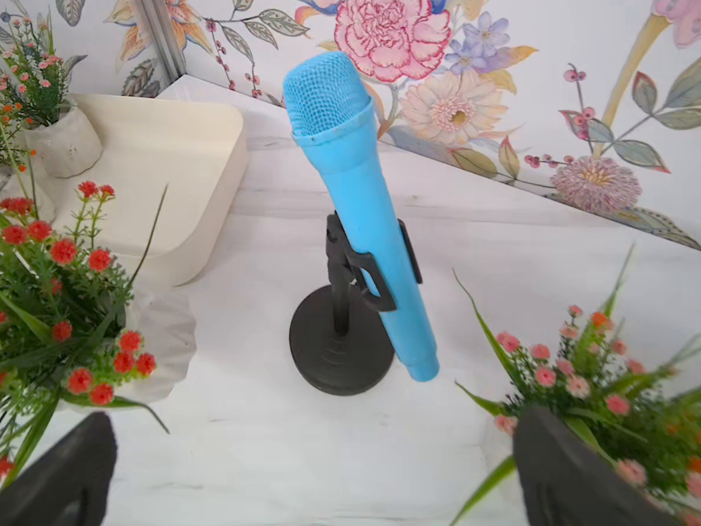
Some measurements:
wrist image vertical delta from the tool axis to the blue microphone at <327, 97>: Up 47 mm.
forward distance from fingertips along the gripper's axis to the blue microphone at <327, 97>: 147 mm.
